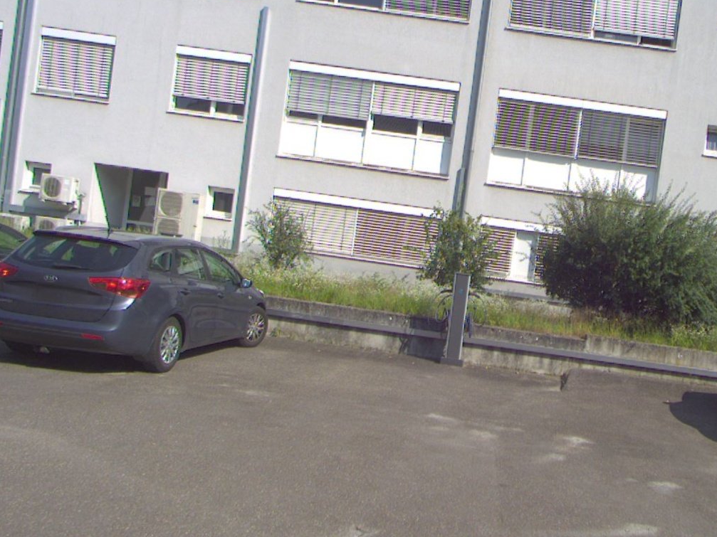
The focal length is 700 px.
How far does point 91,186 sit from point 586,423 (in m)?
15.0

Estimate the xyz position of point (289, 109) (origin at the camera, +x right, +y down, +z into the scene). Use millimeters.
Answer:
(-1637, -3808, 18173)

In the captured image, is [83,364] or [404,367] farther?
[404,367]

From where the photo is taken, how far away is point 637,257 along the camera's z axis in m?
11.8

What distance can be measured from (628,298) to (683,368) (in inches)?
71.9

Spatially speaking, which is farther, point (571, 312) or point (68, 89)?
point (68, 89)

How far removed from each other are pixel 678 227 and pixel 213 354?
25.9 ft

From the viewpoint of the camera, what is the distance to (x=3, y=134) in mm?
19467

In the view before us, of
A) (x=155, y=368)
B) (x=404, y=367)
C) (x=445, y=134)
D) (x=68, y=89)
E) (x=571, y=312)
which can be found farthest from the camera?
(x=445, y=134)

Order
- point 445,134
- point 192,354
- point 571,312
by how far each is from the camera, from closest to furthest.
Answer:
point 192,354, point 571,312, point 445,134

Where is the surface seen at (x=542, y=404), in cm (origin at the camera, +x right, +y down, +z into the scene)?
(236, 169, 876)

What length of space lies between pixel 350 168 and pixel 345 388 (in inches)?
397

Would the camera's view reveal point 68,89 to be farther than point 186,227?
Yes

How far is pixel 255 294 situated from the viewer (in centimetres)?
1080

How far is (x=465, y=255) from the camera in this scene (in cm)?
1523

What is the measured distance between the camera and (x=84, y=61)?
755 inches

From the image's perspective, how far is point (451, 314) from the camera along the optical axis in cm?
1129

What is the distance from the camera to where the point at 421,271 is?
17.4m

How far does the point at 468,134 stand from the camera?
1724 centimetres

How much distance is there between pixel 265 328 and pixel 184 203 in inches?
306

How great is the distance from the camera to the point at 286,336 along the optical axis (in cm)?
1238

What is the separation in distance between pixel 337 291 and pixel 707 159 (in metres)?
9.91

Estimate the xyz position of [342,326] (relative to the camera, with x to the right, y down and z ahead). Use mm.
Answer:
(-246, 949, 12211)
